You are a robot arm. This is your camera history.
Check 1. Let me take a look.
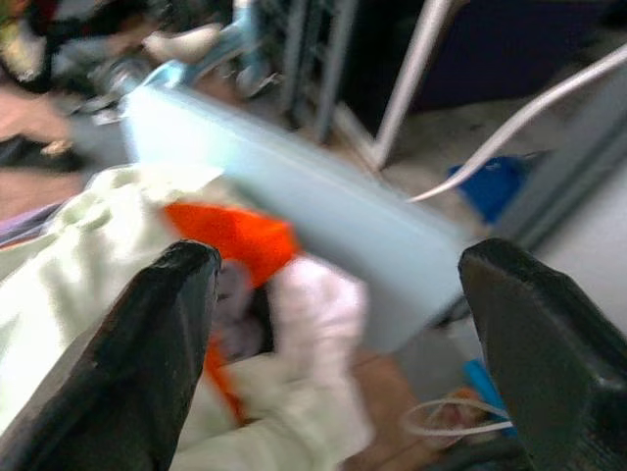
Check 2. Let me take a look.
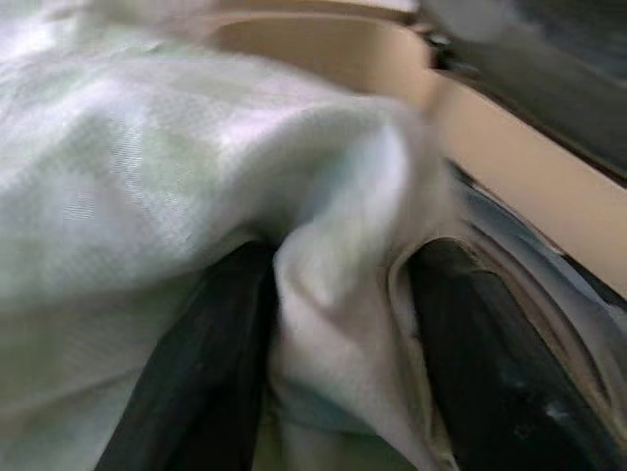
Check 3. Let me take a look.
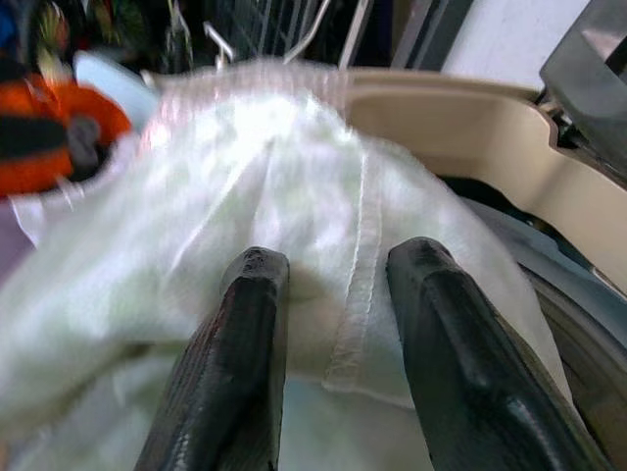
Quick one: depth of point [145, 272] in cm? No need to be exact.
About 10cm
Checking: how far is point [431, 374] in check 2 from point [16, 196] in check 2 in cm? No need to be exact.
About 8cm
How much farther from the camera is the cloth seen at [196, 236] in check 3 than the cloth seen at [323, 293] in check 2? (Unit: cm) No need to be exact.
4cm
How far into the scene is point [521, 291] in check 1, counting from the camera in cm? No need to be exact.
About 7cm
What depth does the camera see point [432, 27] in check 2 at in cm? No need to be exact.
About 38cm
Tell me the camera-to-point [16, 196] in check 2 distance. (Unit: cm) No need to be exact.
About 6cm
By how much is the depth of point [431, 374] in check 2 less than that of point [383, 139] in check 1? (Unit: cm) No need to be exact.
111cm
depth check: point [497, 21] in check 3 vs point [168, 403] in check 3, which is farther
Point [497, 21] in check 3
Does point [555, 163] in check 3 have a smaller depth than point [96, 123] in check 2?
Nope
